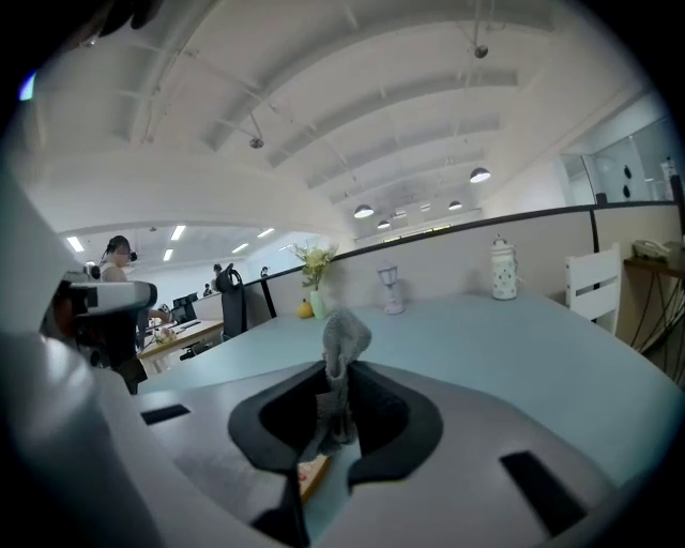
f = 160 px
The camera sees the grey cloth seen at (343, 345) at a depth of 99 millimetres.
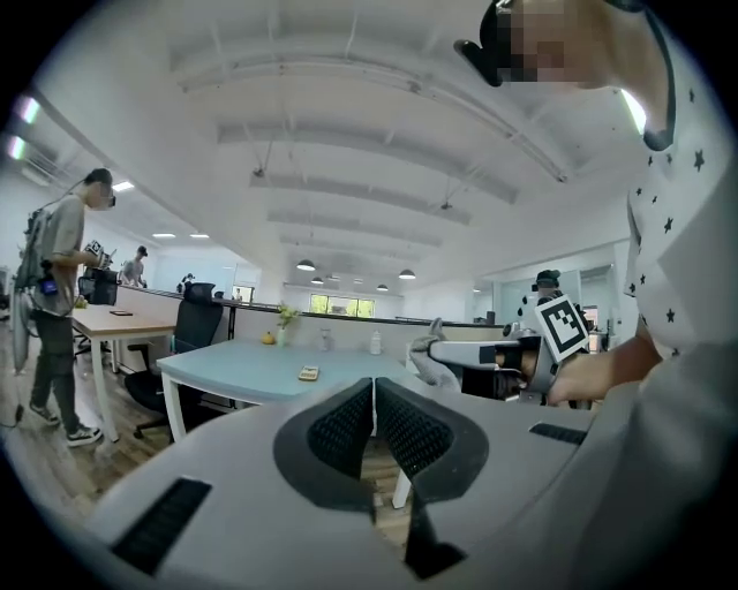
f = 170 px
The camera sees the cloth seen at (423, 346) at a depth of 205 millimetres.
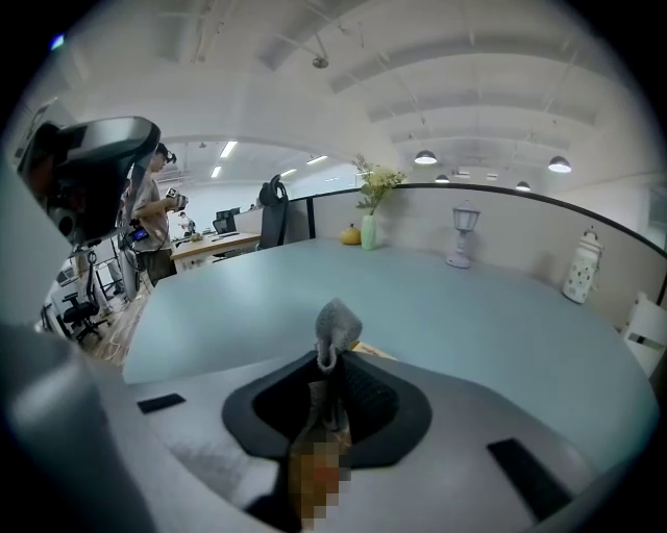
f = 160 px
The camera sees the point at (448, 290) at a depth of 262 millimetres.
